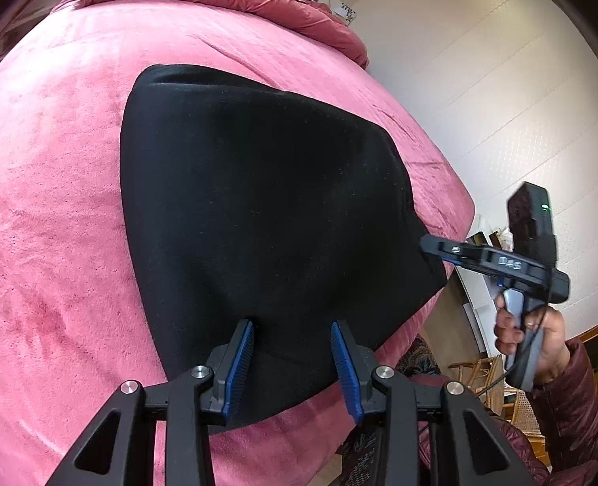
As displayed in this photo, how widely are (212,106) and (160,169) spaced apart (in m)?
0.067

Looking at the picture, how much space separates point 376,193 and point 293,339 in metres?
0.150

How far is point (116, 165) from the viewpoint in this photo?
14.9 cm

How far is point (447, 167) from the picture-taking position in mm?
1084

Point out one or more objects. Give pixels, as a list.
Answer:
- pink bed [52, 229]
- white wall [495, 103]
- rumpled pink duvet [297, 7]
- wicker chair [479, 376]

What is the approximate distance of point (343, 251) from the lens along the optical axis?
185 millimetres

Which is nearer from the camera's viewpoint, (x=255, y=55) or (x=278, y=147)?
(x=278, y=147)

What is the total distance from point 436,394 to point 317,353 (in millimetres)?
99

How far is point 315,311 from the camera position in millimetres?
163

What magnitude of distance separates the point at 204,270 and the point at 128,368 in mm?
80

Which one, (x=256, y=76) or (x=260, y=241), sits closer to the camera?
(x=260, y=241)

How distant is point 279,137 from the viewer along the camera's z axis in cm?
18.3

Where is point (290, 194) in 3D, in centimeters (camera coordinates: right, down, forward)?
(-0.6, -3.6, 17.7)

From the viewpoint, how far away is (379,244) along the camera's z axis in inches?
8.39

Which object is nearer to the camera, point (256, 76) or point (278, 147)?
point (278, 147)

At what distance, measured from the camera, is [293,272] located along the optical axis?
0.530 ft

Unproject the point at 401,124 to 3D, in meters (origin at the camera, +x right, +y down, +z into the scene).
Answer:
(0.391, -0.460, 0.793)

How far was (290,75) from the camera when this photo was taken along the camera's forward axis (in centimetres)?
41.7
